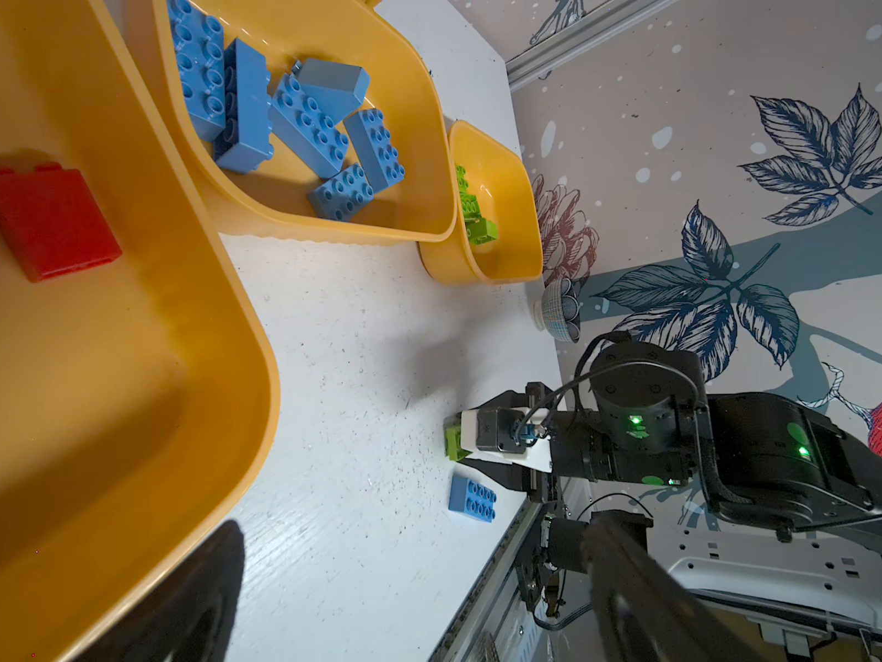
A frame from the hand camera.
- the blue lego at [473, 500] separation from fingertips: 33 centimeters
